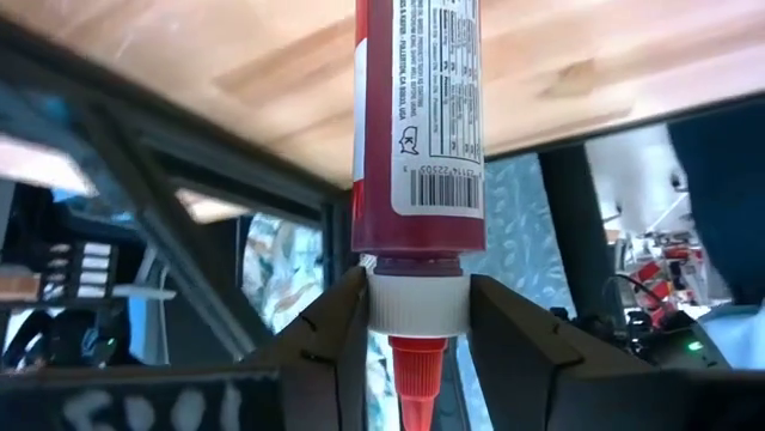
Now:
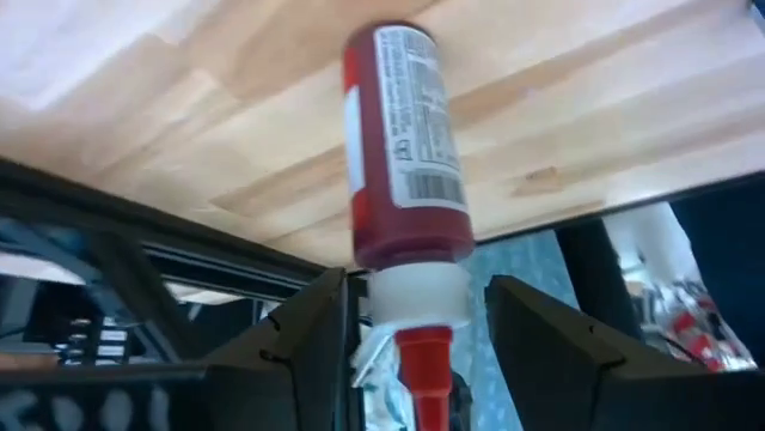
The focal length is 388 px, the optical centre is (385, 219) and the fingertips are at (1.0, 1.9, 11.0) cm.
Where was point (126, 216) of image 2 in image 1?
[117, 90]
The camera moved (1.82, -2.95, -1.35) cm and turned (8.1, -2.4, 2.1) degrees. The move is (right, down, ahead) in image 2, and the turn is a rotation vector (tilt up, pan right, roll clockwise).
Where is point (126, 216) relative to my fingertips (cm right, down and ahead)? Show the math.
Match in image 1: (117, 90)
Lens distortion: small
Without the rotation = (117, 90) rotated by (-8.1, 2.4, -2.1) degrees = (145, 160)
Shift in y = 160 - 216 = -56 px
Pixels from centre = 160 - 219 = -59 px
Depth = (focal length * move down - pixels from centre * move ahead) / shift = (388 * (-2.95) - (-59) * (-1.35)) / (-56) = (-1144.6 - 79.65) / (-56) = -1224.25 / (-56) = 21.9 cm
Right of the camera ≈ -14.9 cm
Down from the camera ≈ -0.2 cm
From the fingertips = (right, down, depth) - fingertips = (-14.9, -0.2, 21.9) - (1.0, 1.9, 11.0) = (-15.9, -2.1, 10.9) cm
Is that point where the fingertips would close? no
